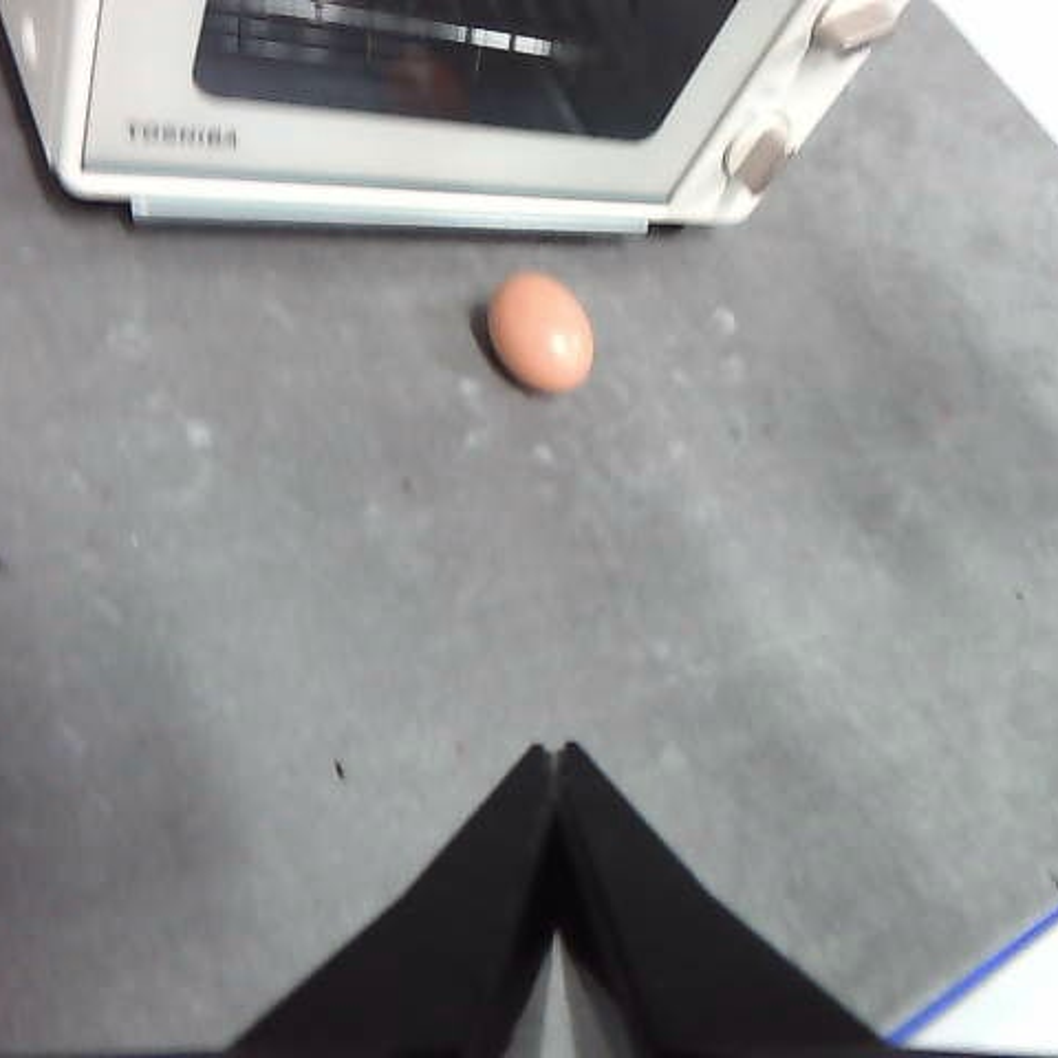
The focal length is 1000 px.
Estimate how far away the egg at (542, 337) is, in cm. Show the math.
Physical size ≈ 5.8 cm
Endpoints: (494, 289), (585, 380)
Size in pixels = √((585 - 494)² + (380 - 289)²) = 129 px
Depth = focal length × physical size / size in pixels = 1000 × 5.8 / 129 = 45.0 cm
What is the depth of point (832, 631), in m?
0.472
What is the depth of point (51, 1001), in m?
0.261
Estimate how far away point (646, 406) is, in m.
0.502
